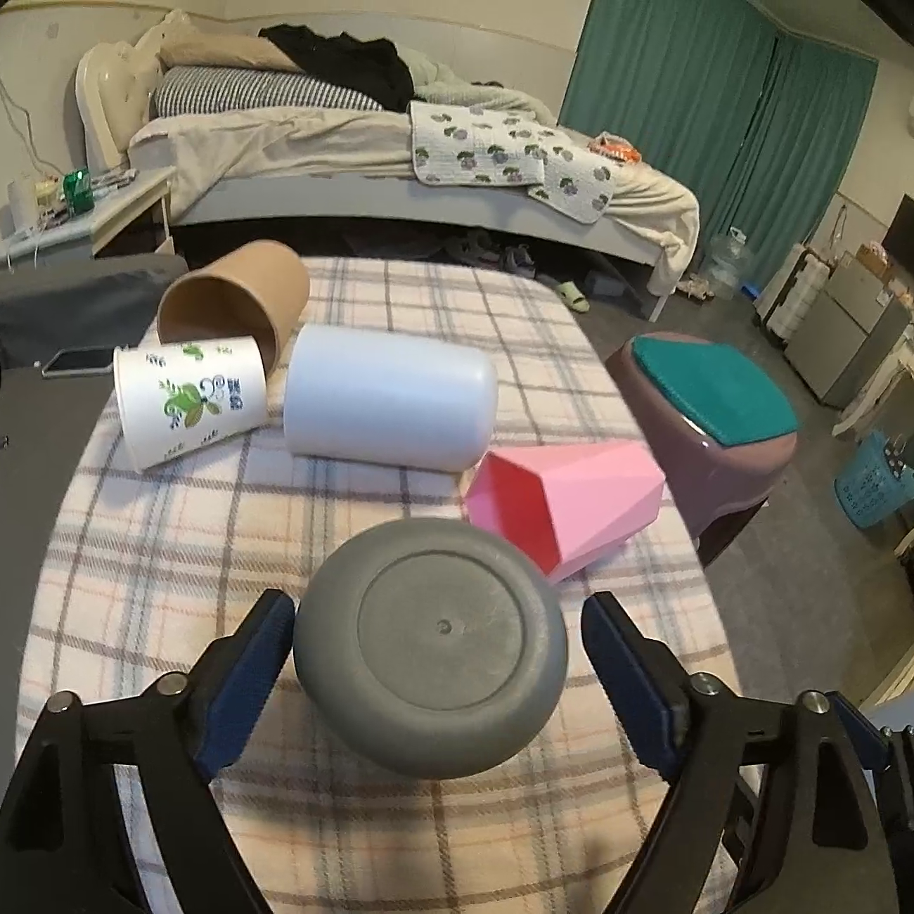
Edge to edge, the white cylindrical cup at pixel (365,394) spans 0.068 m.
The estimate for the length of the white cylindrical cup at pixel (365,394) is 0.101 m.
The real-world distance between the brown paper cup at pixel (255,290) and the white cylindrical cup at pixel (365,394) is approximately 0.097 m.
